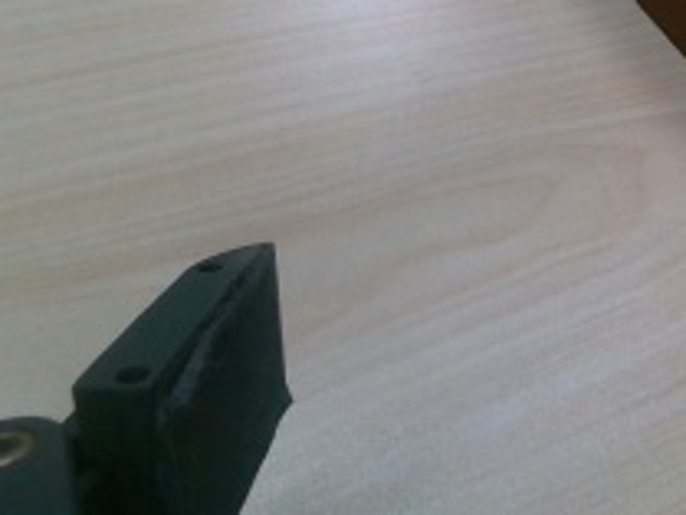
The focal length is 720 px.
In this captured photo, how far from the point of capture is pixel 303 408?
0.488 ft

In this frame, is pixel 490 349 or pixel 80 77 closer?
pixel 490 349

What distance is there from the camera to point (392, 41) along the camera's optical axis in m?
0.212

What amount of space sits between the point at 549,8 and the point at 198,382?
19.4cm

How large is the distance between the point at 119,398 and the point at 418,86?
0.152 m

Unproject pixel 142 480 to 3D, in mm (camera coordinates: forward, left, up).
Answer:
(70, 18, -21)

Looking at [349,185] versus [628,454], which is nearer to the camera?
[628,454]

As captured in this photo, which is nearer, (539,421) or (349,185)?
(539,421)

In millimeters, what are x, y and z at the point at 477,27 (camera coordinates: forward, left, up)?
(217, -42, 71)

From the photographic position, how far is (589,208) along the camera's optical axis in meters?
0.178

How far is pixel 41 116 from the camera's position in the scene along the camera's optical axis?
193 millimetres

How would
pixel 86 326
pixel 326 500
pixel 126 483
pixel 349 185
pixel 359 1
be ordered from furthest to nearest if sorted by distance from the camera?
pixel 359 1
pixel 349 185
pixel 86 326
pixel 326 500
pixel 126 483

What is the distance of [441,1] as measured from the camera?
22.3 centimetres

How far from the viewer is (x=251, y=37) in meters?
0.211

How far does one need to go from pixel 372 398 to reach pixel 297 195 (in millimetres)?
56

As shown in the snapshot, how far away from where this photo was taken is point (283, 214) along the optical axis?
0.176 m

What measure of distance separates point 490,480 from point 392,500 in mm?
20

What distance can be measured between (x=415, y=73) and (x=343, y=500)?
12.1 centimetres

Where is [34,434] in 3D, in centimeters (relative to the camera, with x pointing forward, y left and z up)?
(7.0, 2.8, -1.6)

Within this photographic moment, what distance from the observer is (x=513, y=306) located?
0.162 meters

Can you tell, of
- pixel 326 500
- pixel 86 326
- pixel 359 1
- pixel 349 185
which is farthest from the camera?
pixel 359 1

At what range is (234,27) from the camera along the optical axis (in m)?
0.213

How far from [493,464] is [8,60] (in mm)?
164
